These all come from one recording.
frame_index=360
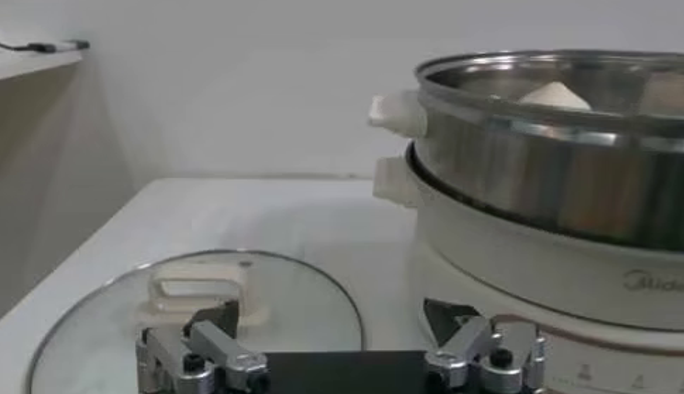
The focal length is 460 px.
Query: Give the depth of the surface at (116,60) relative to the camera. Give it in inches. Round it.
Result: 28
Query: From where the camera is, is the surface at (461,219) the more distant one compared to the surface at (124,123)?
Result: No
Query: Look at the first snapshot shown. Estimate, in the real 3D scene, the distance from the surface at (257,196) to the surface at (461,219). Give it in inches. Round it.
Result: 17
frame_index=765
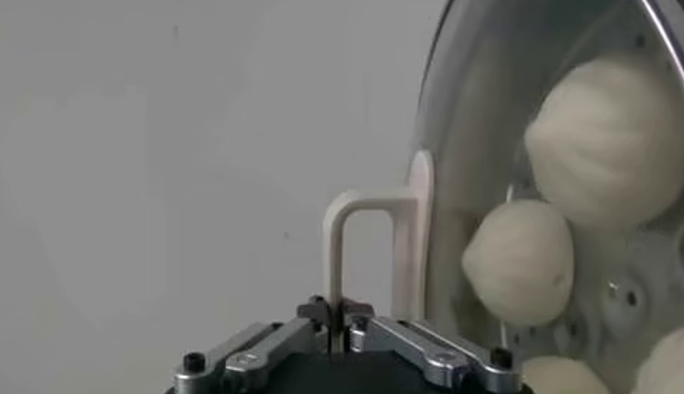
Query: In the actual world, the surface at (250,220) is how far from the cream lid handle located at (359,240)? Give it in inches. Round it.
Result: 5
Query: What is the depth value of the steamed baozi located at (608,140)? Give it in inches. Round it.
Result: 8
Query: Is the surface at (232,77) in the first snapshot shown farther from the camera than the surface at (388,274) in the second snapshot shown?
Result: Yes
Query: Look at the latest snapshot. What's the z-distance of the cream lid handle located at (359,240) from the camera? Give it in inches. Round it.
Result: 22
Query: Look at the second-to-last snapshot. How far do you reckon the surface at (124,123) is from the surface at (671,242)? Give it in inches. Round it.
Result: 29
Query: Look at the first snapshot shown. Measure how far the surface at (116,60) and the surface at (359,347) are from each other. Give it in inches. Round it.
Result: 23
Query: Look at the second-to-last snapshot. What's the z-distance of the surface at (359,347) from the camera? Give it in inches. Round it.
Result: 16
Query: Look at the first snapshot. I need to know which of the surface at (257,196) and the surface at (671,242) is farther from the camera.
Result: surface at (257,196)
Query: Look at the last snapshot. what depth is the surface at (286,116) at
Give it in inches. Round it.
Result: 21
